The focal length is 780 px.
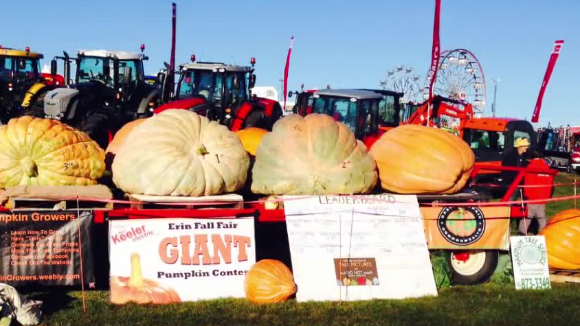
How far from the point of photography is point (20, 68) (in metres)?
21.9

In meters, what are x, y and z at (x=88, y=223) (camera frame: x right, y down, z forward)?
(-2.20, 0.66, 8.40)

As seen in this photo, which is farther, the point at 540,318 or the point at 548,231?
the point at 548,231

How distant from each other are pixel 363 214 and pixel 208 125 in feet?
7.06

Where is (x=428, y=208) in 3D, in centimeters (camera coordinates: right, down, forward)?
(169, 56, 966)

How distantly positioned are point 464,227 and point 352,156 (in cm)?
170

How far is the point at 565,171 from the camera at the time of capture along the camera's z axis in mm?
36234

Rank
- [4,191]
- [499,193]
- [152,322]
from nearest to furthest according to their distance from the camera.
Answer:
[152,322] < [4,191] < [499,193]

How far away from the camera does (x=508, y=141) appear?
25.7m

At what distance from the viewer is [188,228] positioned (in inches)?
339

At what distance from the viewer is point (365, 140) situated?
1511 cm

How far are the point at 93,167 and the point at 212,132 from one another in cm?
161

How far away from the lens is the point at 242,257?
28.6ft

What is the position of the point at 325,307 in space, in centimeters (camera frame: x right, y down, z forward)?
(38, 155, 832)

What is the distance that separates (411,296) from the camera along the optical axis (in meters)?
8.97

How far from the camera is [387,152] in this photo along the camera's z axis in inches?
396

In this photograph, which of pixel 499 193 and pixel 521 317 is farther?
pixel 499 193

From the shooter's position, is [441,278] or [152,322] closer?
[152,322]

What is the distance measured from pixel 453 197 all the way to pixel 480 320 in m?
2.17

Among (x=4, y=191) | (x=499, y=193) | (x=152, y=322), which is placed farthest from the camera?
(x=499, y=193)

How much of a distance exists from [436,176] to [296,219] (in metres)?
1.99

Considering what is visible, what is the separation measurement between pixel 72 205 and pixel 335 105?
394 inches

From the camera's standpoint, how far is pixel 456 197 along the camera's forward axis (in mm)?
9954
